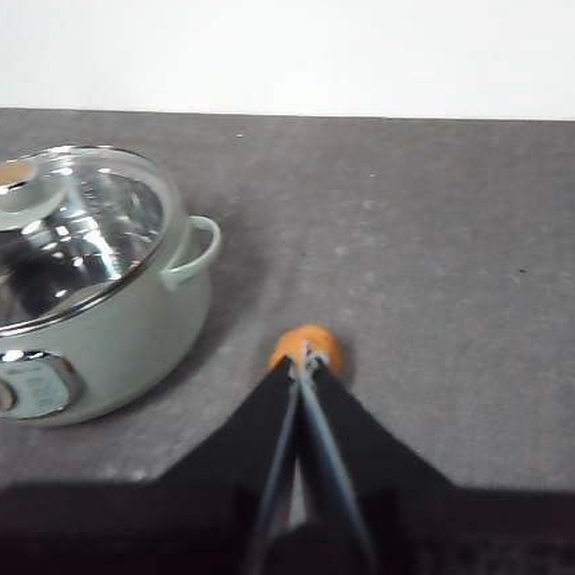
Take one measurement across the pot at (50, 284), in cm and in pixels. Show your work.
True size ≈ 21.5 cm
Edge pixels: (5, 162), (125, 402)
Size in the image = √((125 - 5)² + (402 - 162)²) = 268 px
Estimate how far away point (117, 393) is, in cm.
49.1
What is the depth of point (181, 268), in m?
0.477
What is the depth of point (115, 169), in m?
0.559
